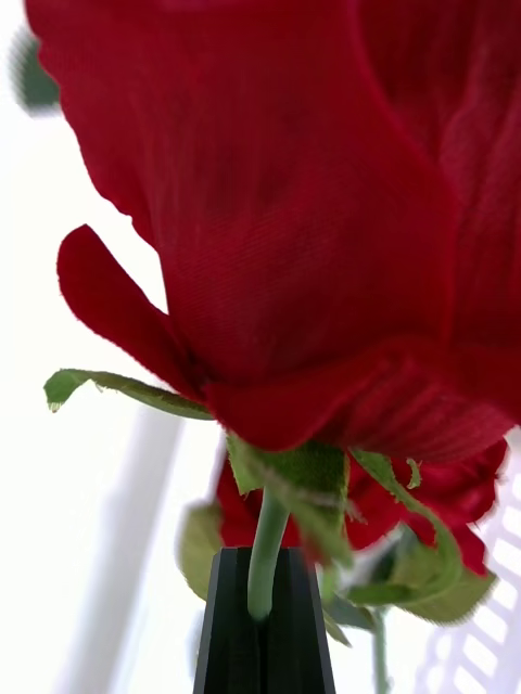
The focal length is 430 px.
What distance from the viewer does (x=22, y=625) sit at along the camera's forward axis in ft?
0.70

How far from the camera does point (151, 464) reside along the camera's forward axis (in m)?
0.23

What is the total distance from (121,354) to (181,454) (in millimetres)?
63

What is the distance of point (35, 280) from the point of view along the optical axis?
19.7 cm

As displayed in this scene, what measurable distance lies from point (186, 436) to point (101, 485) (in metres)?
0.05

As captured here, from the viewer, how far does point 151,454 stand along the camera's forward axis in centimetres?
22.6

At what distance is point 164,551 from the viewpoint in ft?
0.77

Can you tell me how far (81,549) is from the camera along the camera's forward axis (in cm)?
22.0

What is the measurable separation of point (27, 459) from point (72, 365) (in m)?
0.05

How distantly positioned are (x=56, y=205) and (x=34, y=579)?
0.18 m

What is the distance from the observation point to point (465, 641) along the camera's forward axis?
0.32m

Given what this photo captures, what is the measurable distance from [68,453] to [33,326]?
2.56 inches

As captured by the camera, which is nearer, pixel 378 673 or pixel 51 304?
pixel 51 304

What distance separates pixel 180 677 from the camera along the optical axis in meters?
0.24

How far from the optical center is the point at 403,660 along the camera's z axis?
0.31 meters

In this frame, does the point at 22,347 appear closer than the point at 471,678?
Yes

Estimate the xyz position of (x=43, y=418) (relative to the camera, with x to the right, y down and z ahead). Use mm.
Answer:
(-102, 34, 206)

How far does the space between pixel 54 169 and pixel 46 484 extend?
0.494 ft

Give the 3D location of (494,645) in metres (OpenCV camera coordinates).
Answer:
(0.171, 0.213, 0.301)

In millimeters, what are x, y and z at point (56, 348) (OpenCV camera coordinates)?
(-95, 0, 204)

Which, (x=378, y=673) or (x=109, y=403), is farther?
(x=378, y=673)
